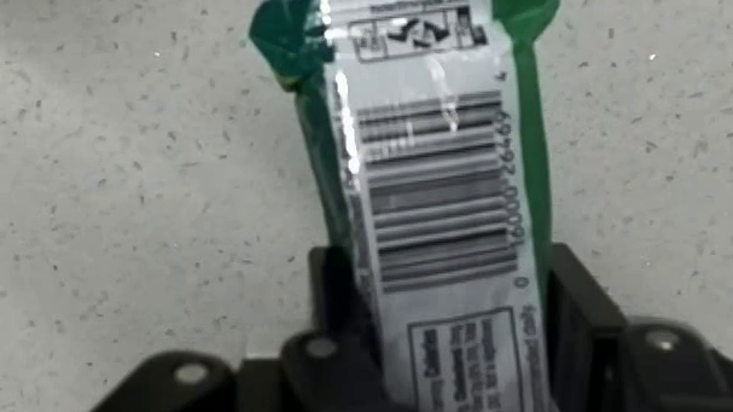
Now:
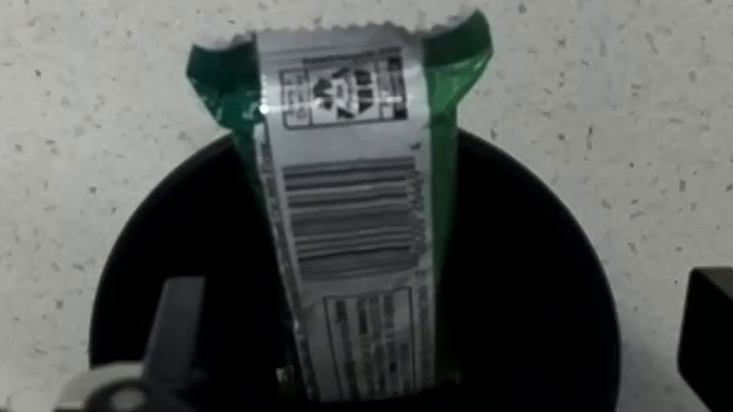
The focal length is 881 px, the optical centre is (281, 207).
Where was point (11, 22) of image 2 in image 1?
[38, 225]
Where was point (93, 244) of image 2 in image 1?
[84, 406]
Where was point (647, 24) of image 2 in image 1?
hidden
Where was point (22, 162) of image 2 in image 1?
[33, 335]
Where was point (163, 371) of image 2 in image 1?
on the gripper
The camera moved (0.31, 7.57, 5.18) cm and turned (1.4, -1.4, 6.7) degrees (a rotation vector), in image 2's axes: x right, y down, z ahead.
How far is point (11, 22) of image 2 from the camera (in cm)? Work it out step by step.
Match in image 1: (38, 225)
Lens distortion: small
Corrected for the turn = (38, 225) rotated by (-1.4, 1.4, -6.7) degrees = (66, 273)
Shift in y = 273 - 22 = 251 px
Pixels from centre = 273 - 207 = 66 px
Depth = (focal length * move down - pixels from centre * move ahead) / shift = (881 * 7.57 - 66 * 5.18) / 251 = (6669.17 - 341.88) / 251 = 6327.29 / 251 = 25.2 cm
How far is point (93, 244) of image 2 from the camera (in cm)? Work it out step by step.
Match in image 1: (84, 406)
Lens distortion: small
Corrected for the turn = (84, 406) rotated by (-1.4, 1.4, -6.7) degrees = (131, 448)
Shift in y = 448 - 244 = 204 px
Pixels from centre = 448 - 207 = 241 px
Depth = (focal length * move down - pixels from centre * move ahead) / shift = (881 * 7.57 - 241 * 5.18) / 204 = (6669.17 - 1248.38) / 204 = 5420.79 / 204 = 26.6 cm
